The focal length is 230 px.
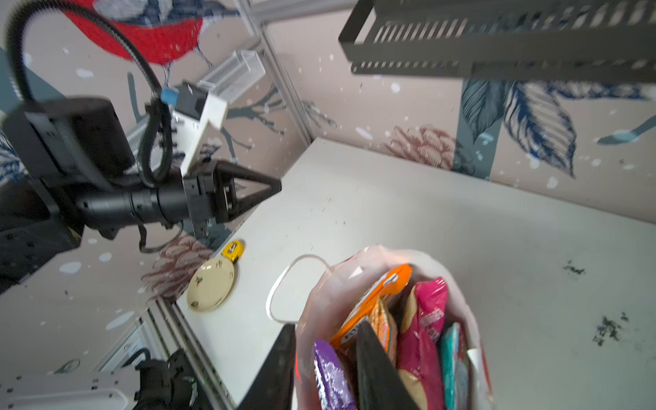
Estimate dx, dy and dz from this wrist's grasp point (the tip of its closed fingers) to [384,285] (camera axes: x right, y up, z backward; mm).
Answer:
(74, -50, -200)

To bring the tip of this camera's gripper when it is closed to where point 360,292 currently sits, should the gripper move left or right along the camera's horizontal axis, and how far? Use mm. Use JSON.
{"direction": "right", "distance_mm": 47}

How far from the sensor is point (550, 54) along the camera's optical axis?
9.28 inches

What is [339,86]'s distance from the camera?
2.229 ft

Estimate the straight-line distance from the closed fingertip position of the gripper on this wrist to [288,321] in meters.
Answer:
0.501

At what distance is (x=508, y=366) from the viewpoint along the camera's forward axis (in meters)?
0.371

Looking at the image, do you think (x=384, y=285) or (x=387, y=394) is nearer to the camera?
(x=387, y=394)

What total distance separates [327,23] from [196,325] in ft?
2.624

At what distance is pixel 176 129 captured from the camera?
0.800 ft

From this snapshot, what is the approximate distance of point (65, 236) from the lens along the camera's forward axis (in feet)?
0.695

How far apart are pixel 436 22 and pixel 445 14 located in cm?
1.5

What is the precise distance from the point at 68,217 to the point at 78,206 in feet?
0.039

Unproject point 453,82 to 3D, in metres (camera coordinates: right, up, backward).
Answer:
(0.265, 0.234, -0.483)

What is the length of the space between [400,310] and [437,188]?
1.321ft

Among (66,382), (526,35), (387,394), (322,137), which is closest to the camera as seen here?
(387,394)

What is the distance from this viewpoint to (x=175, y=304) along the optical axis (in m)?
0.698

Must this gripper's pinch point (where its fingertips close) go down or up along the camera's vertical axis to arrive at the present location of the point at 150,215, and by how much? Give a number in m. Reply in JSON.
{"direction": "up", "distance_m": 0.036}

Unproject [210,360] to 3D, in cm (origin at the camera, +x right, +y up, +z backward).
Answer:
(-28.1, -35.7, -55.2)

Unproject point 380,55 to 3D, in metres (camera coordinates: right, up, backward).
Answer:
(0.081, 0.206, -0.348)

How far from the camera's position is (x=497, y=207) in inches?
20.64

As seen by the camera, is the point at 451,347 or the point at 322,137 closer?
the point at 451,347

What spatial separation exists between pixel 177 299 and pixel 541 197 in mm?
980

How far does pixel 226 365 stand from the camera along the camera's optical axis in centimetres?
53.0

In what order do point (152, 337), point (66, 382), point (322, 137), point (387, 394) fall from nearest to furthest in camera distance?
1. point (387, 394)
2. point (66, 382)
3. point (152, 337)
4. point (322, 137)

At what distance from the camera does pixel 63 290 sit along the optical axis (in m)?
0.553

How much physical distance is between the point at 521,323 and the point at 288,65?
2.751 ft

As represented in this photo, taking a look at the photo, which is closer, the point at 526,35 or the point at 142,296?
the point at 526,35
